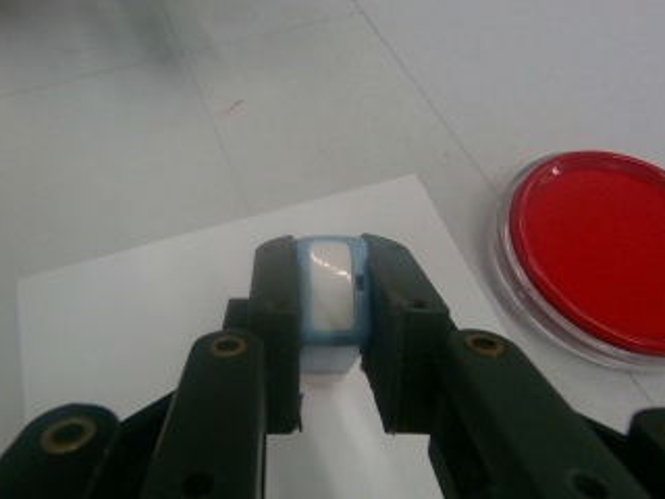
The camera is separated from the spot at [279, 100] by 0.192 m.
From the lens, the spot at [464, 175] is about 0.183 m away.
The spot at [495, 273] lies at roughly 0.163 m from the camera.
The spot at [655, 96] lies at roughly 0.217 m from the camera.
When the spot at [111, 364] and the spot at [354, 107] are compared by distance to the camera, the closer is the spot at [111, 364].
